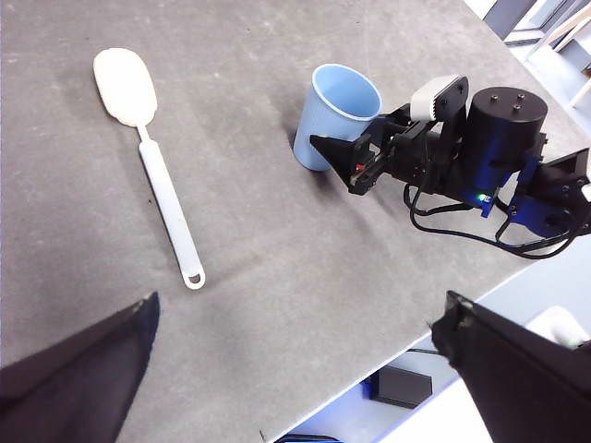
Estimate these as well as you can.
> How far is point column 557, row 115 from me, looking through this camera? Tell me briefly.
82.5 cm, roughly.
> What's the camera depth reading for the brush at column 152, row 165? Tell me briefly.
Maybe 42.4 cm.
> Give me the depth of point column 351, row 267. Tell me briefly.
47.2 cm or so.
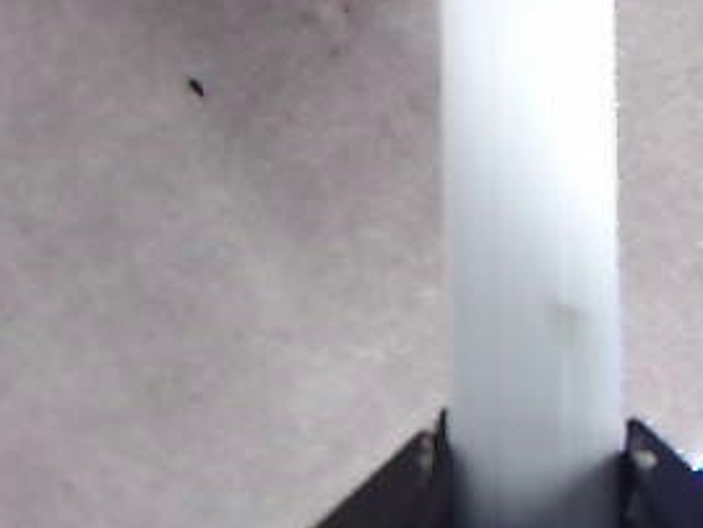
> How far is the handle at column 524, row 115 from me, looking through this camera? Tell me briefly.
11.2 cm, roughly.
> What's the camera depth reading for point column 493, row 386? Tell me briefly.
Maybe 11.4 cm.
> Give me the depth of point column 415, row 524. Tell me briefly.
10.7 cm or so.
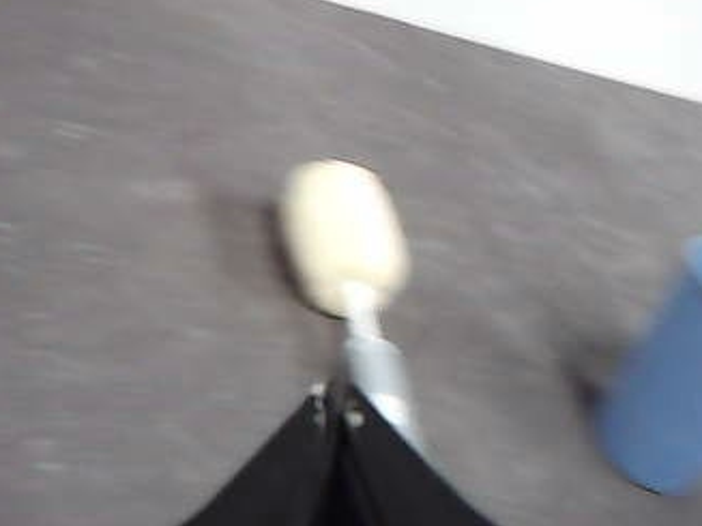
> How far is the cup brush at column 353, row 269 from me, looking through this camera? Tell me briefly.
46.2 cm, roughly.
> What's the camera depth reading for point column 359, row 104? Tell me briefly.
Maybe 71.1 cm.
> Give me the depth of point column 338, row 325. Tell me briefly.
47.8 cm or so.
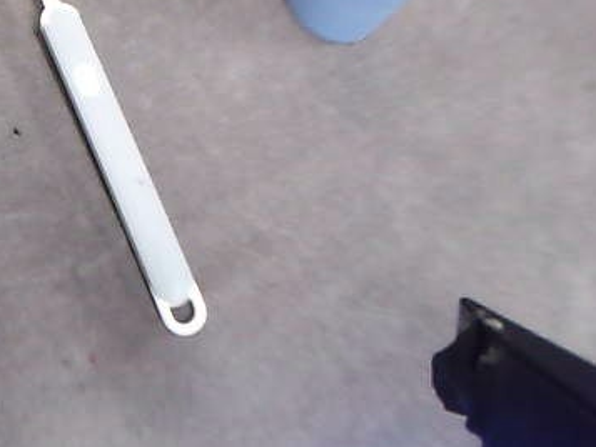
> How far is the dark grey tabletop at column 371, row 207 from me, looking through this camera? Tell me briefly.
39.1 cm, roughly.
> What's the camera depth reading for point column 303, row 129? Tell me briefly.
Maybe 39.6 cm.
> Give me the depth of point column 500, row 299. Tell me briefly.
39.7 cm or so.
